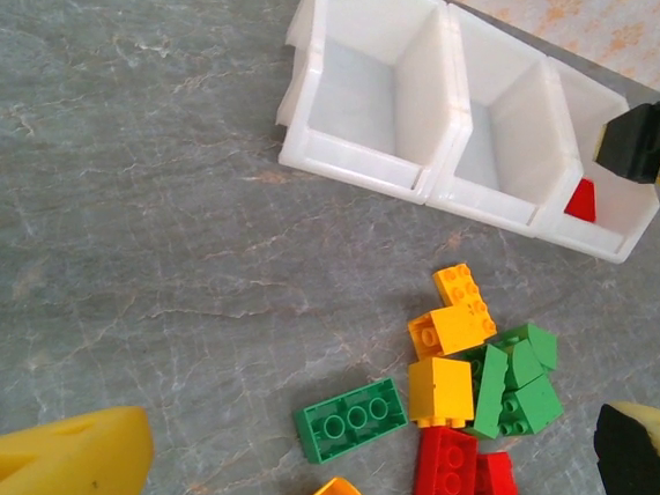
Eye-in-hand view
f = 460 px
Would a person facing the camera need to reach to their left to get the orange brick at 440,390? Yes
Would the red brick at 446,480 have a bigger row number than the orange brick at 440,390 in an image array where row 0 is the top? Yes
